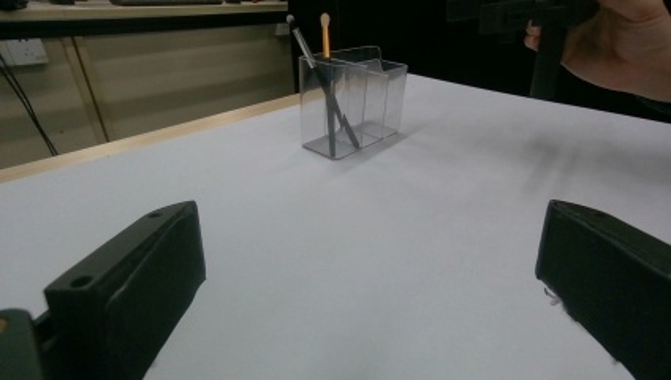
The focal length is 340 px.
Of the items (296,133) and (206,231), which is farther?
(296,133)

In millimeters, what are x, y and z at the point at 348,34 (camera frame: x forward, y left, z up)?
(1533, -58, 699)

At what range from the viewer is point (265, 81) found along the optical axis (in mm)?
1883

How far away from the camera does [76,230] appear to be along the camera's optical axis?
262mm

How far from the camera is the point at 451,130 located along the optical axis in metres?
0.464

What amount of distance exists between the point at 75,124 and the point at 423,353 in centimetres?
150.0

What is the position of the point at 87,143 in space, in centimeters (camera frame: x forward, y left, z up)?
(130.5, 95.1, 18.0)

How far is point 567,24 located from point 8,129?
4.911ft

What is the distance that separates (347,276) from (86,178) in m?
0.277

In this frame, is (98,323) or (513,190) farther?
(513,190)

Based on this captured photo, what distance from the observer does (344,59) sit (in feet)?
1.328

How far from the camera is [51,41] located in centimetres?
111.5

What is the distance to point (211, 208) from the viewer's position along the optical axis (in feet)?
0.965

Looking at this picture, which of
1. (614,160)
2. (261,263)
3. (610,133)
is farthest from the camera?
(610,133)

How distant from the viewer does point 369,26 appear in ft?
4.770

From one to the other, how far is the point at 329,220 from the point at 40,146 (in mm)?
1373

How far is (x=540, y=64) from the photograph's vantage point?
35.5 cm

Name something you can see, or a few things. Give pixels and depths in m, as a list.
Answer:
- organizer (356,102): 0.362 m
